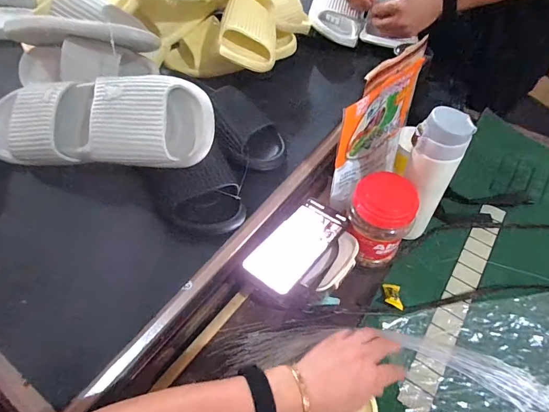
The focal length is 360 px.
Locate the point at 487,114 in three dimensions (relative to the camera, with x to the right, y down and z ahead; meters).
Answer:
(0.452, -0.193, 0.774)

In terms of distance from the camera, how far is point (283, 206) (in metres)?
0.540

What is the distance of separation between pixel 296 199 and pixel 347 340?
8.89 inches

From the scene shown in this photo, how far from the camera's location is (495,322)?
518 mm

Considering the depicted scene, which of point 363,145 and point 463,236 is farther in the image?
point 463,236

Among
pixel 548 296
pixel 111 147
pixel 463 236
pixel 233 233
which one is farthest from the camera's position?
pixel 463 236

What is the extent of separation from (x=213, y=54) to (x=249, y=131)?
0.199 m

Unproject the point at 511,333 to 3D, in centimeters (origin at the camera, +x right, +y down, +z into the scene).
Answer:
(33.2, 17.9, 51.1)

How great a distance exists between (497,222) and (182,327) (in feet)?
1.809

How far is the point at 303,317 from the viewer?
1.689 ft

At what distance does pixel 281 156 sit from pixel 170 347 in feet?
0.982

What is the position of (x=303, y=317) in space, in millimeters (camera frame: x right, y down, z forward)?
(41, 158, 515)

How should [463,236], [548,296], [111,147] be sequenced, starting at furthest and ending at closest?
[463,236] → [548,296] → [111,147]

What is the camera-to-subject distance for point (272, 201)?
20.48 inches

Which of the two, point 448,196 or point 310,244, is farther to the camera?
point 448,196

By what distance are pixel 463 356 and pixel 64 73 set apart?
68.0 cm

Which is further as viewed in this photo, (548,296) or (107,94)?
(548,296)

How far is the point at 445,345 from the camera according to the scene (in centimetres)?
50.0

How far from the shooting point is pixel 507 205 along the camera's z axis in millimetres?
659

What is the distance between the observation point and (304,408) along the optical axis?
1.159 feet

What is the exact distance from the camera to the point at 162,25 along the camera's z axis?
60.6 centimetres

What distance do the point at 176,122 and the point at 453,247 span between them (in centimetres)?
48.2

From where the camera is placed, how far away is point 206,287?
447mm
